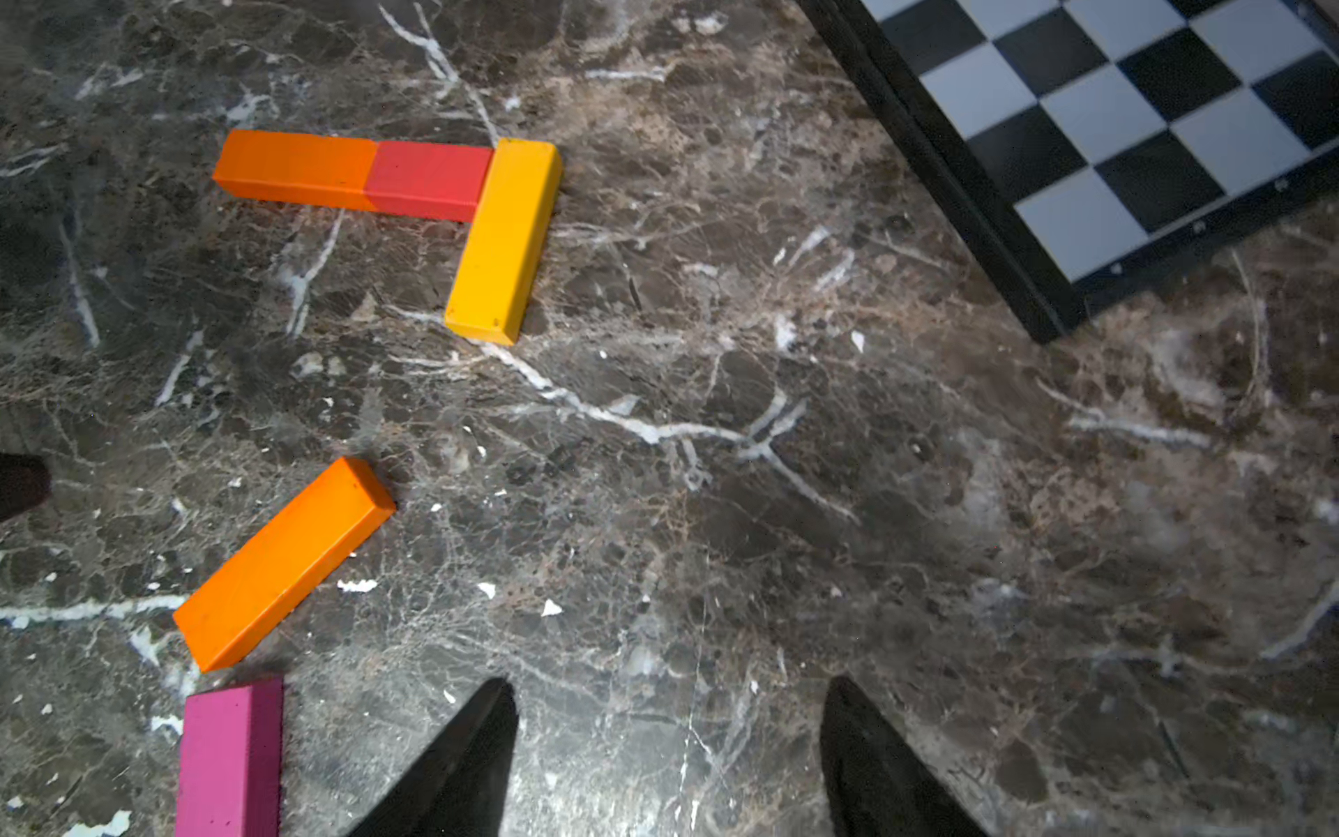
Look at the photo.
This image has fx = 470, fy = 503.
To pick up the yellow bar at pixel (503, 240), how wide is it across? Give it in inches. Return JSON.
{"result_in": 1.3}
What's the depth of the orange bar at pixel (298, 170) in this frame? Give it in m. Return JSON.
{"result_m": 0.235}
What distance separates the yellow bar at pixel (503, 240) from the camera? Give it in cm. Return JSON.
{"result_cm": 21.3}
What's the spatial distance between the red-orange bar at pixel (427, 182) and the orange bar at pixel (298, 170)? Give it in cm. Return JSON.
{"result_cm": 7.2}
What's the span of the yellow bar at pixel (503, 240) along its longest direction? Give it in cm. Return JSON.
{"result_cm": 9.4}
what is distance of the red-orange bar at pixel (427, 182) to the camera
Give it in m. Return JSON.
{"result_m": 0.224}
